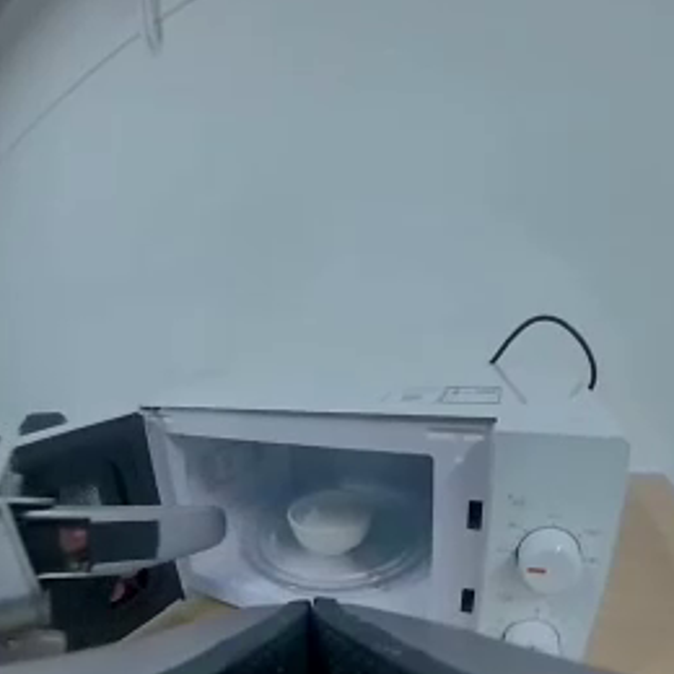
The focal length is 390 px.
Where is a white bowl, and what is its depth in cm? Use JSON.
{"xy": [330, 517], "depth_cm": 41.4}
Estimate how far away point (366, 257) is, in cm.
79.4
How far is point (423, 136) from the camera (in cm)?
68.4
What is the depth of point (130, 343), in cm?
116.1
